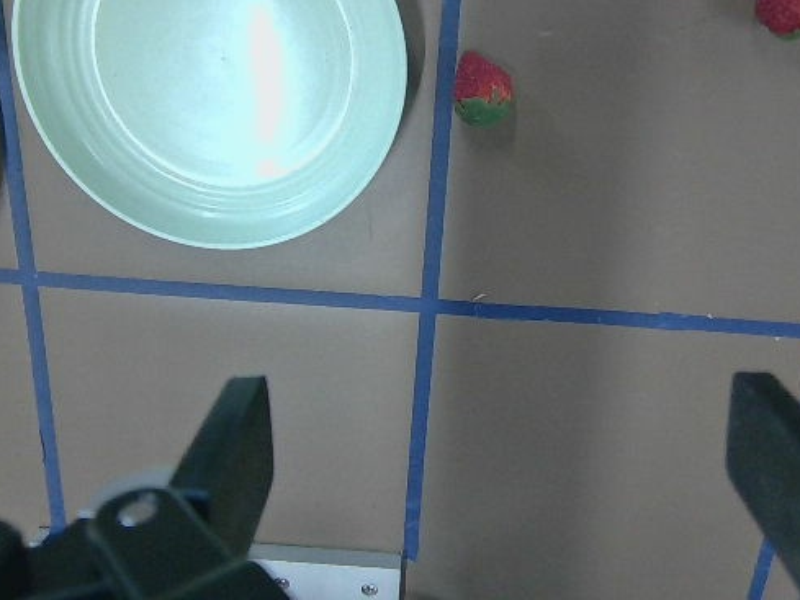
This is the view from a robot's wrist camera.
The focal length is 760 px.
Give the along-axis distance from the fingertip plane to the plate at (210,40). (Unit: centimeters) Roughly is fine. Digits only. 25
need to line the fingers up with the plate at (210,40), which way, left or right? left
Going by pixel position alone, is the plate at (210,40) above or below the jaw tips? above
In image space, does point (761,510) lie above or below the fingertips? below
